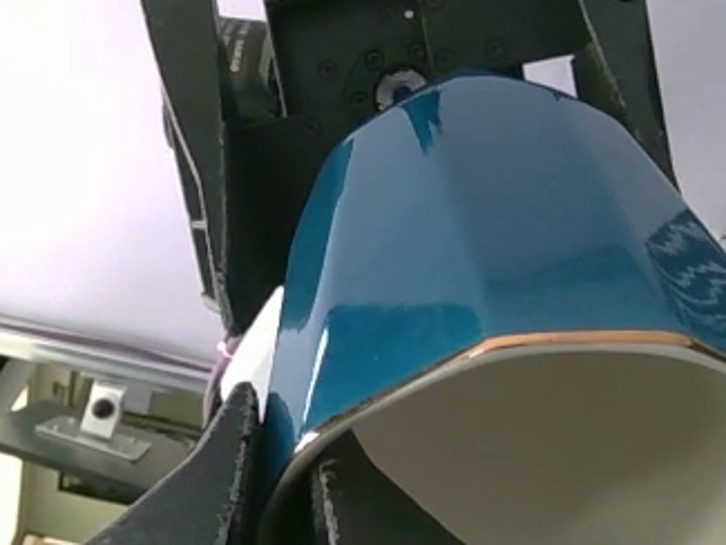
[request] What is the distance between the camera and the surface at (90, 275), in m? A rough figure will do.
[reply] 0.90 m
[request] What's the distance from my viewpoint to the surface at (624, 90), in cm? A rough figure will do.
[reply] 21 cm
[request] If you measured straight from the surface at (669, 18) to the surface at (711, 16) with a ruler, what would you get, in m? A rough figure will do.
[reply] 0.03 m
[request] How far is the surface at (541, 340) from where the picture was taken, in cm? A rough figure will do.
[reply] 10 cm
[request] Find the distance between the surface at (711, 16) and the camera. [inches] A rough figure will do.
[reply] 30 in
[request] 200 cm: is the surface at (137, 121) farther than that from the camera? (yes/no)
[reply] no
